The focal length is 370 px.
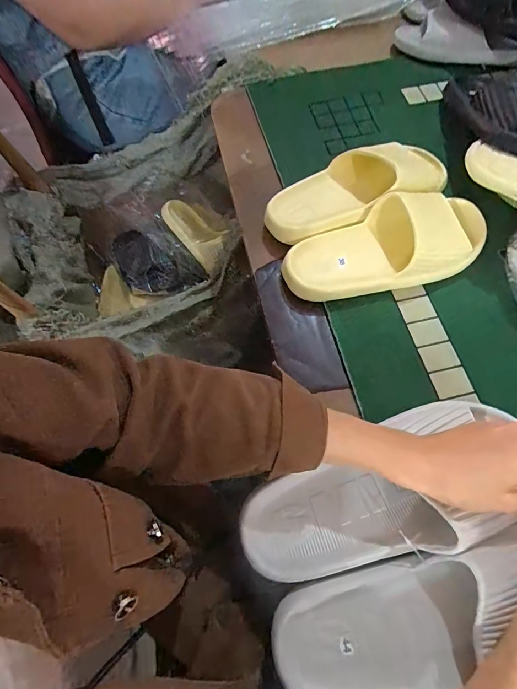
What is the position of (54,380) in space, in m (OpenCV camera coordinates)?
(-0.134, 0.024, 0.246)

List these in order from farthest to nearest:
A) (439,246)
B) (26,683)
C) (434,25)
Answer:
(434,25) → (439,246) → (26,683)

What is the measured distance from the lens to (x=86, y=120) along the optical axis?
33.52 inches

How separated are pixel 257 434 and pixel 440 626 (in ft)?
0.693

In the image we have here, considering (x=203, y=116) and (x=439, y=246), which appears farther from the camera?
(x=203, y=116)

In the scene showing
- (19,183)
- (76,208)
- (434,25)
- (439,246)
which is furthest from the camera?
(76,208)

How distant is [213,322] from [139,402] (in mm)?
434

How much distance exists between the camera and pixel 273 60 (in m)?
0.667

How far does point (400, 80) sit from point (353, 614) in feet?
2.383

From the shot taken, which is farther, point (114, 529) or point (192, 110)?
point (192, 110)

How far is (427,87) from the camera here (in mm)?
603

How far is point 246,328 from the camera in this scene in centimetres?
72.1

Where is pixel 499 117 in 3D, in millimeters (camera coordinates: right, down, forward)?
(283, -267, 439)

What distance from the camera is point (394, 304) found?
0.436 m

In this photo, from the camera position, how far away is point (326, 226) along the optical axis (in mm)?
457

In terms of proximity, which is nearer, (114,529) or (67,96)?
(114,529)

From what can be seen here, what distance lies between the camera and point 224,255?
688mm

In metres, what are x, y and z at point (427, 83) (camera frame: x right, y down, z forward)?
(0.271, -0.418, 0.598)

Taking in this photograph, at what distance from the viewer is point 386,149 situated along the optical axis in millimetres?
495

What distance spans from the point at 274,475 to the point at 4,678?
0.207 metres

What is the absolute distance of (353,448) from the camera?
0.292m

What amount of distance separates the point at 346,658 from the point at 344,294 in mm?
341

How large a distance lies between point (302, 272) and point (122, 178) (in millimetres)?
646
